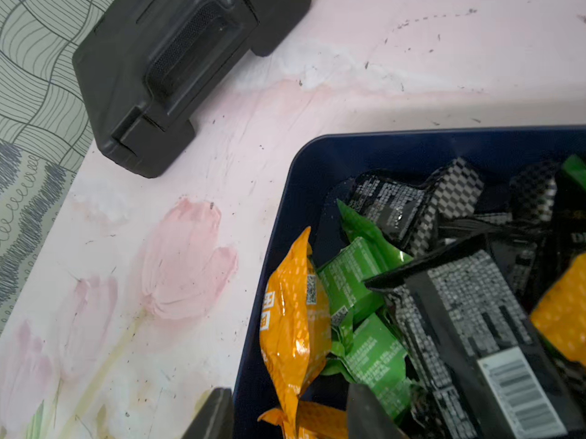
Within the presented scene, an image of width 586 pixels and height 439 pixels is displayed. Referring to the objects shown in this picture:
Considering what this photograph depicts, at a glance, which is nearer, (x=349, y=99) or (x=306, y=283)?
(x=306, y=283)

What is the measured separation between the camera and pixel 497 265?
0.392 ft

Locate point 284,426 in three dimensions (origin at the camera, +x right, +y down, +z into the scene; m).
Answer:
(-0.005, 0.101, 0.158)

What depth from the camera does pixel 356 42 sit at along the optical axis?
0.847 ft

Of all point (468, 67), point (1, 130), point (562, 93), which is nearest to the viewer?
point (562, 93)

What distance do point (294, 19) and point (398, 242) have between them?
0.737 feet

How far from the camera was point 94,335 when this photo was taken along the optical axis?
0.298 metres

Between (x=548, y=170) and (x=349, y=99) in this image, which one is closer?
(x=548, y=170)

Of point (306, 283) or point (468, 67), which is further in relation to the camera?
point (468, 67)

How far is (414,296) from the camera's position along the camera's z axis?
0.125 m

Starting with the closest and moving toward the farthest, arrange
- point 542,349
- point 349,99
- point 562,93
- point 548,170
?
point 542,349, point 548,170, point 562,93, point 349,99

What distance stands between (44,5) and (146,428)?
1.513ft

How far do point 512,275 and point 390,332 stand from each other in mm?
62

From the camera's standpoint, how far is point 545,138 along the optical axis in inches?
5.15

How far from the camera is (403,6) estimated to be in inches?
9.75

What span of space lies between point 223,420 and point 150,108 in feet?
0.840

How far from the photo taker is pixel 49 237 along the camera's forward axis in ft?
1.282

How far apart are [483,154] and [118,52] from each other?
1.074 ft

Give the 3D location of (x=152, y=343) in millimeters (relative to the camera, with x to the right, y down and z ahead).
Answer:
(-122, 100, 261)

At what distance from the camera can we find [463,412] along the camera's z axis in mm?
112

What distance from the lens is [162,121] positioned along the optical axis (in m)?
0.278

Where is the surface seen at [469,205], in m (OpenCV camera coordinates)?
(0.088, -0.006, 0.156)

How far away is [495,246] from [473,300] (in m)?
0.028
